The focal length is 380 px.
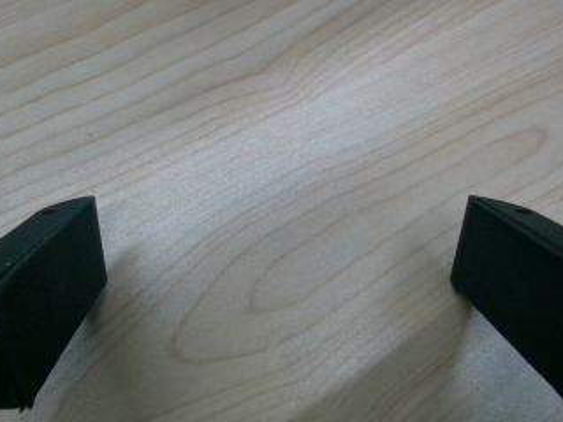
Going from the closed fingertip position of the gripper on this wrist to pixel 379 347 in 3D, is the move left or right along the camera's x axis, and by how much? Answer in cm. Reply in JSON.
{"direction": "right", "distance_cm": 2.1}

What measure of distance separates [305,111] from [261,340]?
64 millimetres

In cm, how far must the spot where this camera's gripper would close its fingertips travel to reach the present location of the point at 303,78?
4.3

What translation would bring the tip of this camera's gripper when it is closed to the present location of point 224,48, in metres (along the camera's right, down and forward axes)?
(-0.018, -0.054, 0.007)

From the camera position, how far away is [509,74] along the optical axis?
4.89 inches

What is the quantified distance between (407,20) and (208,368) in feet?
0.409

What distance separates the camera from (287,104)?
0.365 ft

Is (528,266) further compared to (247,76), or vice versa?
(247,76)

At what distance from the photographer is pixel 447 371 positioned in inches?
3.30

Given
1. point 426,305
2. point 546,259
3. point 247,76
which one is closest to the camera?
point 546,259

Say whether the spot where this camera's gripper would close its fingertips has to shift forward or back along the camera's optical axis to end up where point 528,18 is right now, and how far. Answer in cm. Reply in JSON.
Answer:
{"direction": "forward", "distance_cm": 2.5}

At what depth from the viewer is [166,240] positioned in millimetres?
90

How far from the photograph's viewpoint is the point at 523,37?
0.434 feet

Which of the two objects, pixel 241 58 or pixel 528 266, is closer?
pixel 528 266

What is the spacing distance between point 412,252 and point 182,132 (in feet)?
0.222

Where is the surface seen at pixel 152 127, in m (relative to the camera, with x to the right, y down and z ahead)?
(-0.036, -0.023, 0.104)

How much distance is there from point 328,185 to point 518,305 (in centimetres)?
4.8

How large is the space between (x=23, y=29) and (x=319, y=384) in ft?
0.449

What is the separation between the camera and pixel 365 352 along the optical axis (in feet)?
0.275

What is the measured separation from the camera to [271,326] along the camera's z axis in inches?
3.32

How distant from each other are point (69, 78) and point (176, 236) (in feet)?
0.206

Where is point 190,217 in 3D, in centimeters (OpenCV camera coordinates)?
(-2.3, 0.2, 9.3)

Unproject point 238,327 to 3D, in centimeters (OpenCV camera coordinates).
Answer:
(-1.0, 2.6, 8.3)

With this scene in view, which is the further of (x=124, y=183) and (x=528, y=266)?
(x=124, y=183)

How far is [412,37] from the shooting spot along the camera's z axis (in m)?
0.128

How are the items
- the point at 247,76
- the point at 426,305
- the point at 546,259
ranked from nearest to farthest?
the point at 546,259, the point at 426,305, the point at 247,76

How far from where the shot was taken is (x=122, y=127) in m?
0.103
